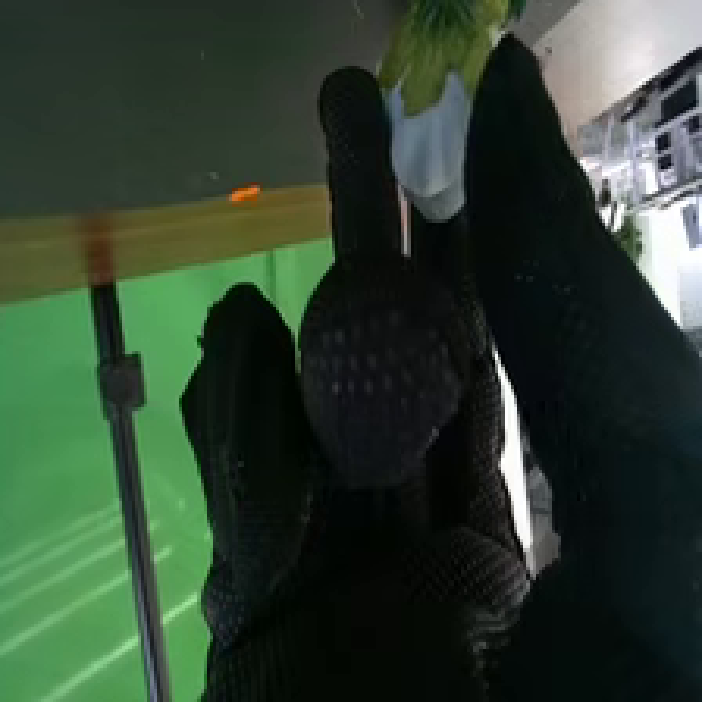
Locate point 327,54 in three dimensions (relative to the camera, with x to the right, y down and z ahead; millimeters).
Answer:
(-13, -82, 176)

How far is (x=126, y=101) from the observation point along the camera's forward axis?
154mm

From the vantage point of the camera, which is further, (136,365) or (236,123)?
(136,365)

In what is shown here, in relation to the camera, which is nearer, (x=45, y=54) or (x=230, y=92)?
(x=45, y=54)

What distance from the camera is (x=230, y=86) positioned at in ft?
0.56

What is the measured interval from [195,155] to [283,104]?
54 millimetres

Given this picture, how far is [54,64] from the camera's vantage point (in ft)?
0.42

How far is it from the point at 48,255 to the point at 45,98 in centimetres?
13.5

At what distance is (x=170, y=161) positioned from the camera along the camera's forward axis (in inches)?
7.88

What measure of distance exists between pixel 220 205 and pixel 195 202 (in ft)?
0.07

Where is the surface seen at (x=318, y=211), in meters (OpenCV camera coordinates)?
(-0.036, -0.077, 0.354)

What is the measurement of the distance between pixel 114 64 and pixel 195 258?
0.21 metres

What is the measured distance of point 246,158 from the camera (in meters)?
0.23

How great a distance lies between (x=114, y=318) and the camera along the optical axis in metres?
0.34

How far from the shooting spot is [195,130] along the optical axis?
186mm

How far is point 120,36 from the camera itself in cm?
12.9

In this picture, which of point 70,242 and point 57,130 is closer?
point 57,130

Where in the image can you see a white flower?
(430, 148)
